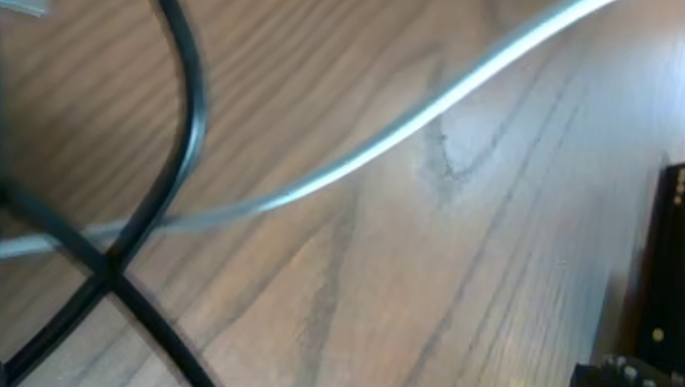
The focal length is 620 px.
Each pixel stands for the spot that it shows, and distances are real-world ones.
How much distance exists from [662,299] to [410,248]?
21.9 centimetres

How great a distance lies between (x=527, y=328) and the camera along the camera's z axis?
0.28 m

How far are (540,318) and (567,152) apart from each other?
98 millimetres

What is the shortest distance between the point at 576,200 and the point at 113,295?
0.26 meters

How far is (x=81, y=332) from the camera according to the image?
134 mm

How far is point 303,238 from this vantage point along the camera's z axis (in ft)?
0.62

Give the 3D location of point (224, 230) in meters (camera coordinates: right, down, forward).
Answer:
(-0.032, 0.010, 0.167)

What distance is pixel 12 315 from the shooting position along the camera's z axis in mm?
124

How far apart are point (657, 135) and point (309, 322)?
0.36m

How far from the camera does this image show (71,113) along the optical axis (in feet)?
0.46

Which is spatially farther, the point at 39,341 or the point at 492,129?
the point at 492,129

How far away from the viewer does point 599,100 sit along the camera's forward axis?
38.7 cm

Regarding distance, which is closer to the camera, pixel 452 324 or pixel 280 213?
pixel 280 213

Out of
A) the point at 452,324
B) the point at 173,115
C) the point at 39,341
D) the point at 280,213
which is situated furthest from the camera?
the point at 452,324

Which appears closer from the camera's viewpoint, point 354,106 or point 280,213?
point 280,213

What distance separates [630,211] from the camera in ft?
1.28

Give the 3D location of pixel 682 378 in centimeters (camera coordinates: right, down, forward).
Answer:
(16.7, 9.1, 32.2)

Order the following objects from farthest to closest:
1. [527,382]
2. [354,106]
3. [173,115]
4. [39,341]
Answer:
[527,382] > [354,106] > [173,115] > [39,341]

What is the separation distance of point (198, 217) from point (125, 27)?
5.2 centimetres

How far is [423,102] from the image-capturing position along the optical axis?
0.805 feet

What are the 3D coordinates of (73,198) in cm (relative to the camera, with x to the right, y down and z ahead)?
(-6.1, 0.1, 13.8)

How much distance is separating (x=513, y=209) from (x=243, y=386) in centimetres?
16.5

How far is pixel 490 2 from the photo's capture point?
30.3cm
